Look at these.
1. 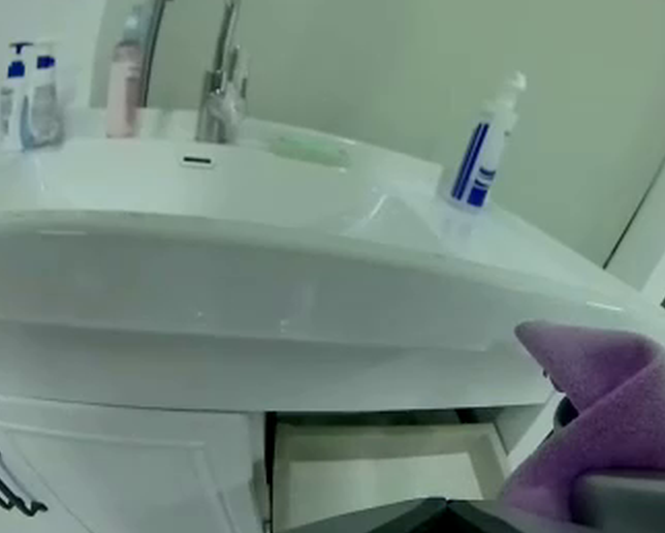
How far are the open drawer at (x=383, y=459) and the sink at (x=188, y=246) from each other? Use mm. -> 313 mm
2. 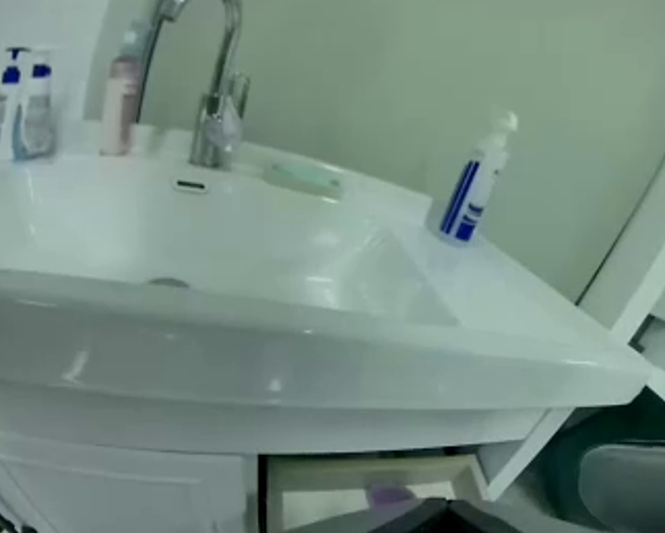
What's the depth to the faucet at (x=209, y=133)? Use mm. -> 479 mm
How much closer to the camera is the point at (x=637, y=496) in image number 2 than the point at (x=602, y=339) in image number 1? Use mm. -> 64 mm
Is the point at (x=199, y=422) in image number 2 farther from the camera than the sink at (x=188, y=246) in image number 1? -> yes
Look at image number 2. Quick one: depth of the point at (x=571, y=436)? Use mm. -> 668 mm
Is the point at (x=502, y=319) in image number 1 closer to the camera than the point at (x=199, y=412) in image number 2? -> yes
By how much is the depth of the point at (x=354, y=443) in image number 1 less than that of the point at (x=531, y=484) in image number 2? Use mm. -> 515 mm
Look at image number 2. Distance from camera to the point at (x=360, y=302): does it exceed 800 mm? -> no
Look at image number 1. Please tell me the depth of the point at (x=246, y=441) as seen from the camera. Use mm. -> 231 mm
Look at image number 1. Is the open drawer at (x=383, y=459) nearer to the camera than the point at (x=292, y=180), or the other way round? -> the open drawer at (x=383, y=459)
